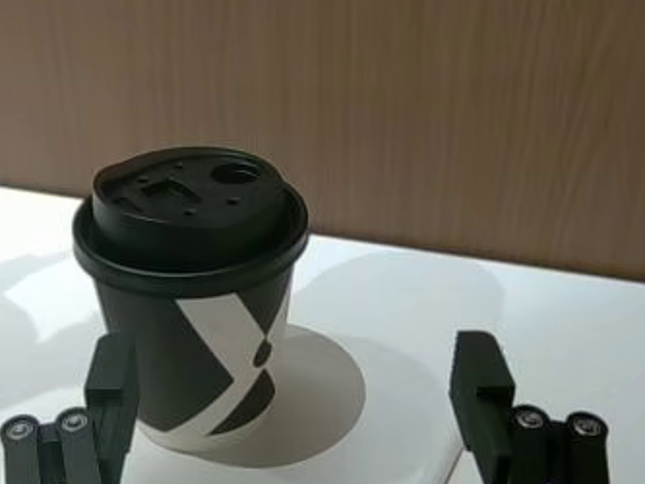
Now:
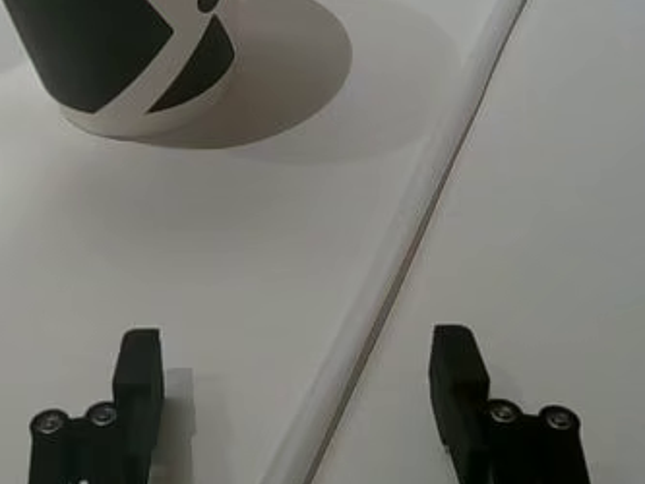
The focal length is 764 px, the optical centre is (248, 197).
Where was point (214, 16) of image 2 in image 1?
[263, 369]
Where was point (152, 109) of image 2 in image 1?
[211, 432]
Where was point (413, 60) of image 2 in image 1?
[413, 403]
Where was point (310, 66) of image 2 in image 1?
[332, 401]
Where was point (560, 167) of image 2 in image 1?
out of view
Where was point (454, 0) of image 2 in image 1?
[447, 352]
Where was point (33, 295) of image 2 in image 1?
out of view
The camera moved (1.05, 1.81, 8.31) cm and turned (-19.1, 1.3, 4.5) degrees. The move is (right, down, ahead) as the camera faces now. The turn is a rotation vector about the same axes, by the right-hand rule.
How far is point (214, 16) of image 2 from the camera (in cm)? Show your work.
In image 1: (263, 369)
Lens distortion: small
Without the rotation = (263, 369) rotated by (19.1, -1.3, -4.5) degrees = (249, 110)
Parallax in y = 110 - 16 = 94 px
Pixels from centre = 110 - 197 = -87 px
Depth = (focal length * move down - pixels from centre * move ahead) / parallax = (764 * 1.81 - (-87) * 8.31) / 94 = (1382.84 - (-722.97)) / 94 = 2105.81 / 94 = 22.4 cm
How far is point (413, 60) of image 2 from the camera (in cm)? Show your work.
In image 1: (413, 403)
Lens distortion: small
Without the rotation = (413, 403) rotated by (19.1, -1.3, -4.5) degrees = (395, 131)
Parallax in y = 131 - 60 = 71 px
Pixels from centre = 131 - 197 = -66 px
Depth = (focal length * move down - pixels from centre * move ahead) / parallax = (764 * 1.81 - (-66) * 8.31) / 71 = (1382.84 - (-548.46)) / 71 = 1931.3 / 71 = 27.2 cm
